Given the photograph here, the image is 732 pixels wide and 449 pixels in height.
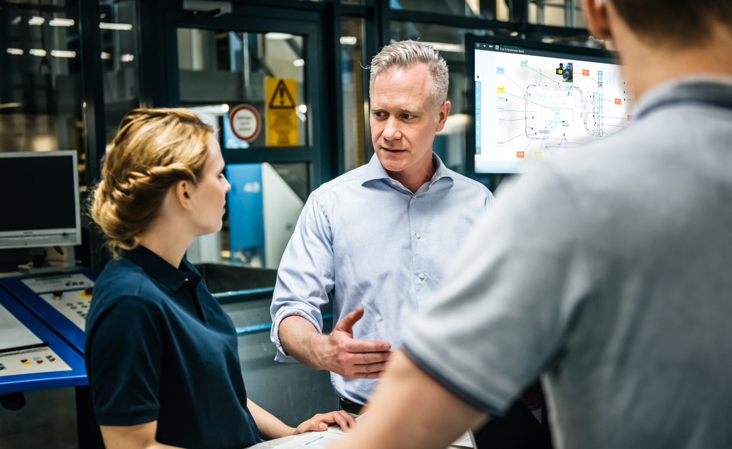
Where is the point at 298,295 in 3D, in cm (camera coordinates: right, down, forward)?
(-19, 20, 176)

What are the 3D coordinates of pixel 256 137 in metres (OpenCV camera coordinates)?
(-0.64, -0.51, 3.64)

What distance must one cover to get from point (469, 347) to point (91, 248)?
3304mm

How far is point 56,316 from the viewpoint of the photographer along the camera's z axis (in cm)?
273

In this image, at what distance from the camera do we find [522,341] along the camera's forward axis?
429 millimetres

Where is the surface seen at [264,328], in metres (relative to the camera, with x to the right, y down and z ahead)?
(-0.58, 0.60, 3.57)

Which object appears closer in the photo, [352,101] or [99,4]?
[99,4]

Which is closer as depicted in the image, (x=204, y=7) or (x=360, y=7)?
(x=204, y=7)

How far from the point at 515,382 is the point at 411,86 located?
5.14 feet

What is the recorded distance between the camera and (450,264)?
1.90m

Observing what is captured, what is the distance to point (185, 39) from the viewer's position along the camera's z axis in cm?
342

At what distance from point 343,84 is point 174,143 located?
8.57ft

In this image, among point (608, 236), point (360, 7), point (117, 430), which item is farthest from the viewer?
point (360, 7)

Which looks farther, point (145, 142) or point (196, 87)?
point (196, 87)

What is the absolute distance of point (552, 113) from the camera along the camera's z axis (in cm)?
262

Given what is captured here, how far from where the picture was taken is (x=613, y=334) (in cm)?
44

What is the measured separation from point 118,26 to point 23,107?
663 millimetres

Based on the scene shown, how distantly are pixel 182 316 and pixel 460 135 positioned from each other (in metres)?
3.29

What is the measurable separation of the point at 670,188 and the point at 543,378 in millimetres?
177

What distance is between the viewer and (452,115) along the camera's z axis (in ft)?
14.3

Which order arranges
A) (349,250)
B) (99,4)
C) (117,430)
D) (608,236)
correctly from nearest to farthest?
(608,236) → (117,430) → (349,250) → (99,4)

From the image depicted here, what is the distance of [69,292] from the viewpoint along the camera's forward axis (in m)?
2.95

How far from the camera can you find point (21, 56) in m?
3.32
